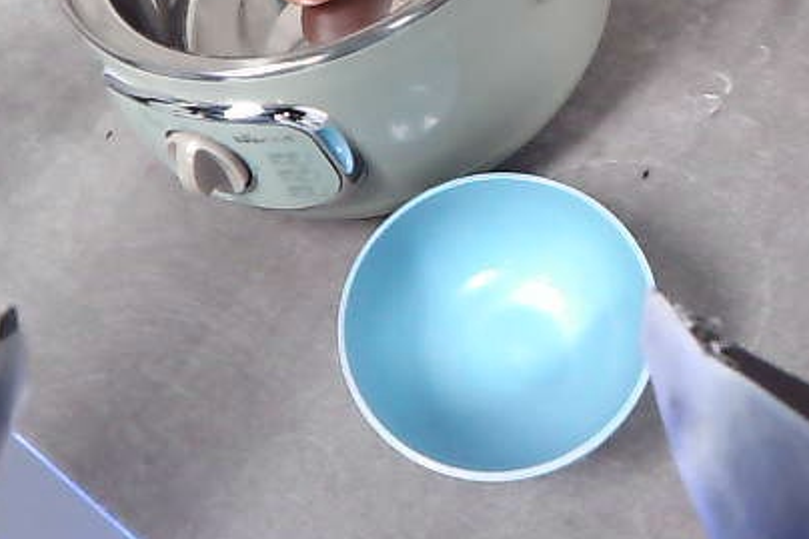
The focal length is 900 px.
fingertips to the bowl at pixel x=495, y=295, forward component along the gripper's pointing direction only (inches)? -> 9.0 in
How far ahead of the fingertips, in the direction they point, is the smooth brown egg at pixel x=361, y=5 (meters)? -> 0.322 m
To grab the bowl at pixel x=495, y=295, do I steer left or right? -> right
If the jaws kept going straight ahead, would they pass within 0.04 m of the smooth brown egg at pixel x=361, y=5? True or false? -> true
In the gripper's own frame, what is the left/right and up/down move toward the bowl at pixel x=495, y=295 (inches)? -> right 2.6 in, down 4.9 in
